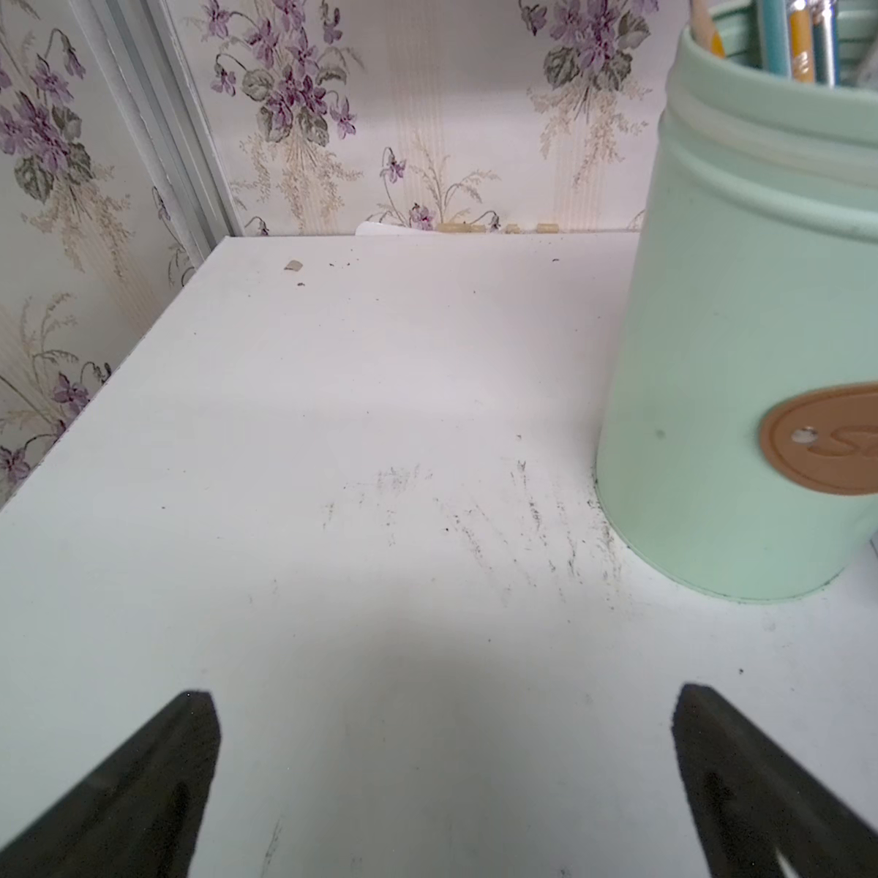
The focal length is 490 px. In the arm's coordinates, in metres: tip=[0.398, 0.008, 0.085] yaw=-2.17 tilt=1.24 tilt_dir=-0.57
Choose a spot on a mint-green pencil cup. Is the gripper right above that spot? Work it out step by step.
Mint-green pencil cup: pixel (873, 235)
Where the gripper would land: (464, 797)
Error right in the image ~ 0.086 m
Error up in the image ~ 0.062 m
Image right, in the arm's axes = (cos(yaw), sin(yaw)) = (cos(-2.17), sin(-2.17)) = (-0.564, -0.826)
Image up, in the arm's axes = (-sin(yaw), cos(yaw)) = (0.826, -0.564)
Move = error right * image right + error up * image up = 0.086 * (-0.564, -0.826) + 0.062 * (0.826, -0.564) = (0.003, -0.106) m
New position = tip + move = (0.398, 0.008) + (0.003, -0.106) = (0.401, -0.098) m
Length of the move = sqrt(0.003**2 + (-0.106)**2) = 0.106 m
Lined up (within 0.02 m)? 0.106 >= 0.02, so no
